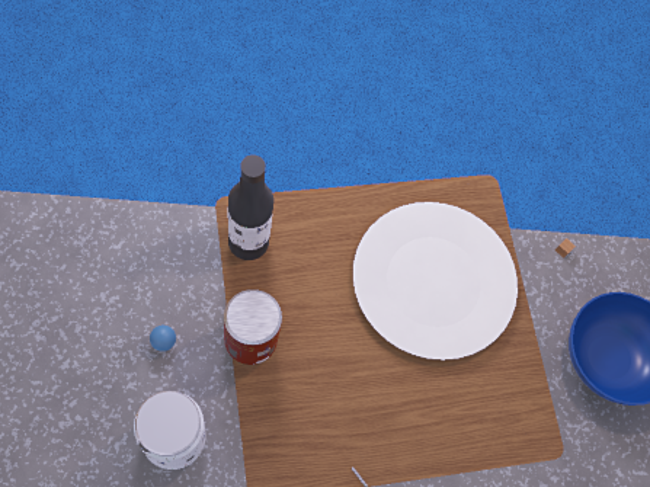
Q1. In terms of distance to the camera, which is greater: the bowl @ (x=626, y=349) or the jar @ (x=170, y=429)?
A1. the bowl

Q2. Along the viewing direction, how far away is the bottle @ (x=250, y=211), in centimeters?
A2. about 102 centimetres

Q3. I'd like the distance from the camera to the ball @ (x=163, y=337). Report lengths in centimeters.
A3. about 106 centimetres

Q4. Please report the distance between the lens and the spot at pixel (x=428, y=166). Report lengths in centimeters.
A4. about 234 centimetres

Q5. Give me the direct distance from the jar @ (x=170, y=429) to the ball @ (x=163, y=337). Report lengths in centimeters.
A5. about 16 centimetres

Q6. Between the bowl @ (x=626, y=349) and the bottle @ (x=250, y=211), what's the distance, in centimeters?
A6. about 59 centimetres

Q7. Could you check which is nearer to the camera, the spot at pixel (x=643, y=423) or the spot at pixel (x=383, y=175)?
A7. the spot at pixel (x=643, y=423)

